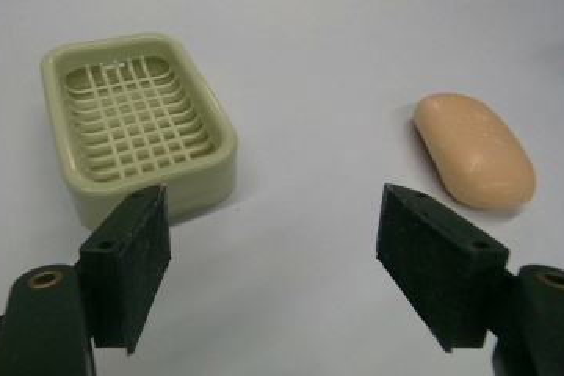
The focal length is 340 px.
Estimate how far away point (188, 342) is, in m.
0.14
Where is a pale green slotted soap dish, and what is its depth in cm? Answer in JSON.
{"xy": [144, 133], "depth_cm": 18.9}
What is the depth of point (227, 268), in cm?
16.5
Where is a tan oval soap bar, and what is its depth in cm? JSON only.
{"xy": [477, 151], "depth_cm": 19.5}
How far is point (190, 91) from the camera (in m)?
0.20
